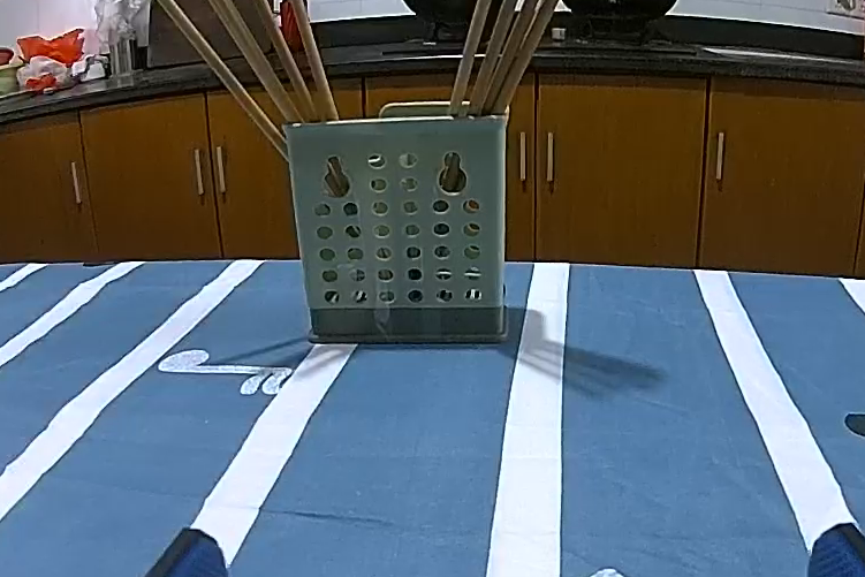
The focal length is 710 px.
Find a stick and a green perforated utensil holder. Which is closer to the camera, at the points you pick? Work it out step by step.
Stick: at (468, 59), depth ≈ 36.0 cm
Green perforated utensil holder: at (397, 199), depth ≈ 41.0 cm
Comparison: 36.0 < 41.0
Answer: stick
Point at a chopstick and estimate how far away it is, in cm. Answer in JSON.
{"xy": [308, 111], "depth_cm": 38.3}
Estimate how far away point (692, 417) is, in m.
0.367
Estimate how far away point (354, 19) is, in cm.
190.3
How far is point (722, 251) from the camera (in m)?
1.617
